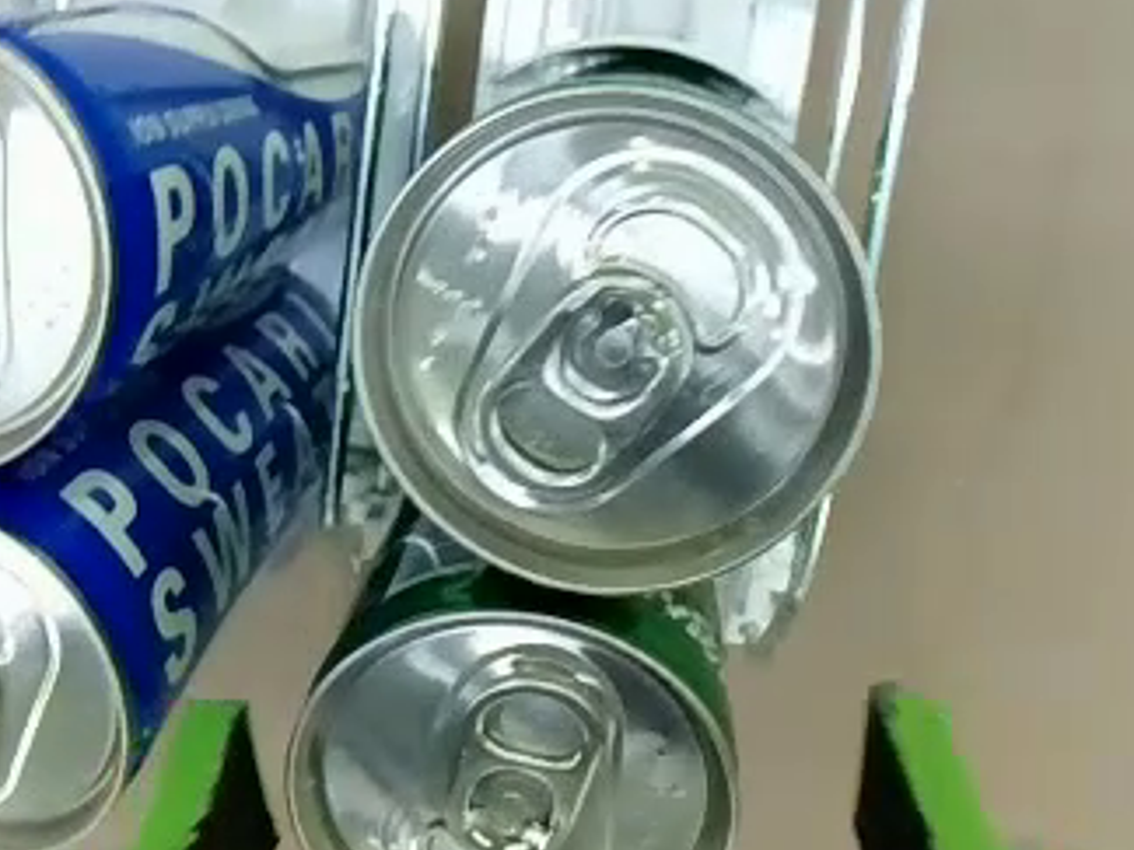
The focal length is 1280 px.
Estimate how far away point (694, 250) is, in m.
0.12
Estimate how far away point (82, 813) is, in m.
0.14
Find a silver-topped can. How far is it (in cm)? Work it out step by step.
Pixel: (512, 746)
Edges: (302, 713), (735, 817)
Apparent span = √((735 − 302)² + (817 − 713)²) = 445 px
Real span ≈ 5.0 cm
Distance from the camera = focal length × real span ÷ apparent span = 1280 × 5.0 ÷ 445 = 14.4 cm
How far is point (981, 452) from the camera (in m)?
0.27
